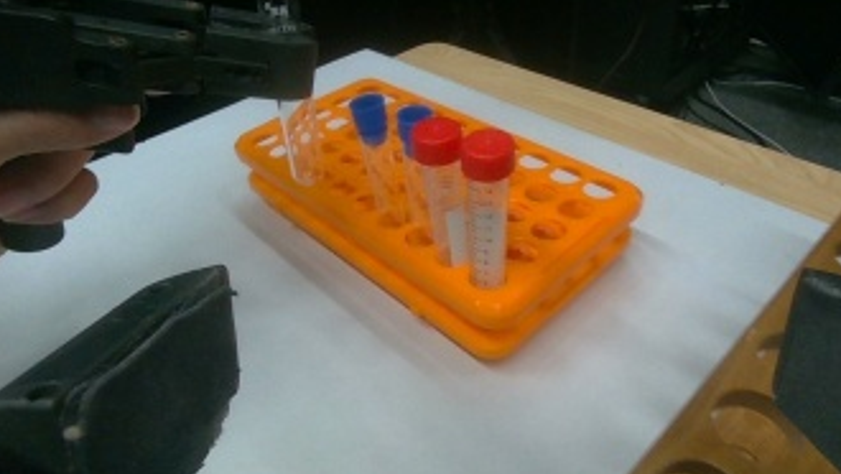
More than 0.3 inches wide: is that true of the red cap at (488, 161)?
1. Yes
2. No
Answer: 1
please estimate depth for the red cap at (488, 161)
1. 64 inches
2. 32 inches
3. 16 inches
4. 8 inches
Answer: 4
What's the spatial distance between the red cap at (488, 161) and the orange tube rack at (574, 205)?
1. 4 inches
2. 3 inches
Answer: 1
